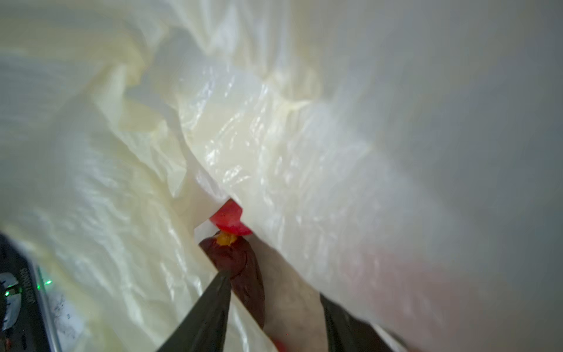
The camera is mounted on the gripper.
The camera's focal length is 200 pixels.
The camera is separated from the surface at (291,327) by 6.7 inches.
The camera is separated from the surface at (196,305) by 2.8 inches.
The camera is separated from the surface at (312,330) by 6.5 inches.
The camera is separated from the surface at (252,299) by 5.9 inches.
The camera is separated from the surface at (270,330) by 6.9 inches.
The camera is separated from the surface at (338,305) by 2.8 inches.
